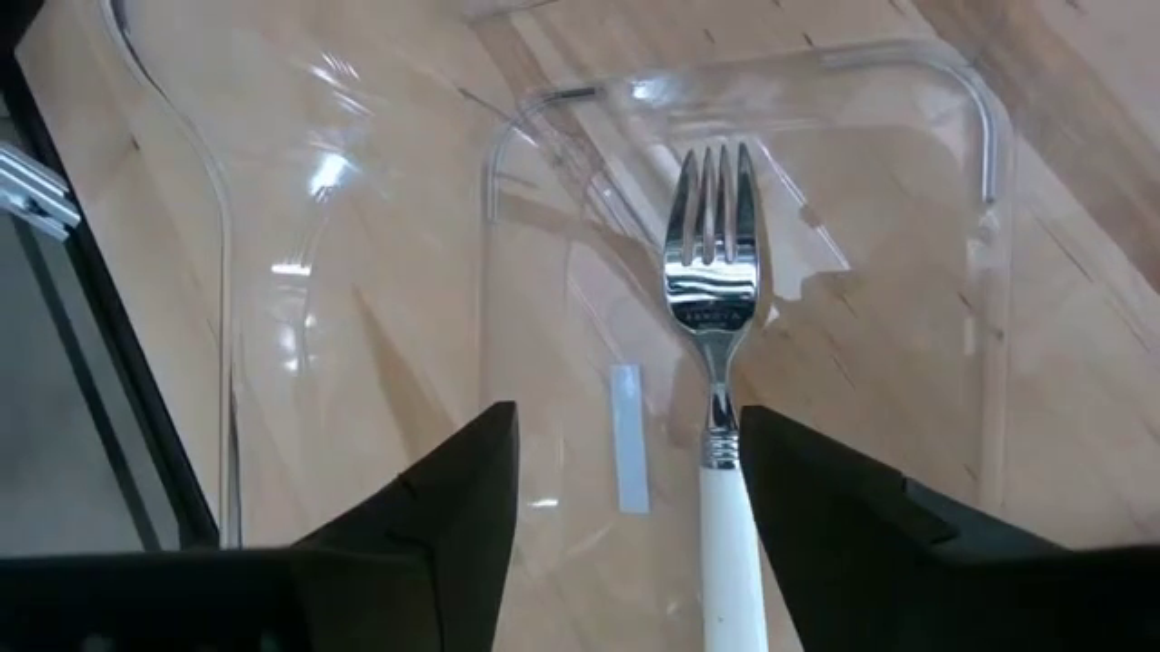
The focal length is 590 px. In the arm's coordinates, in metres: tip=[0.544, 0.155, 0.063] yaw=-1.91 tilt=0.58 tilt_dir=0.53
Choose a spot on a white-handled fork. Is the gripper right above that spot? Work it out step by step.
White-handled fork: at (720, 388)
Going straight down, the gripper lands at: (720, 394)
Error right in the image ≈ 0.000 m
Error up in the image ≈ 0.002 m
Image right, in the arm's axes = (cos(yaw), sin(yaw)) = (cos(-1.91), sin(-1.91)) = (-0.333, -0.943)
Image up, in the arm's axes = (-sin(yaw), cos(yaw)) = (0.943, -0.333)
Move = error right * image right + error up * image up = 0.000 * (-0.333, -0.943) + 0.002 * (0.943, -0.333) = (0.002, -0.001) m
New position = tip + move = (0.544, 0.155) + (0.002, -0.001) = (0.546, 0.154) m
Distance to move = sqrt(0.002^2 + (-0.001)^2) = 0.002 m
Lined up (within 0.02 m)? 0.002 < 0.02, so yes
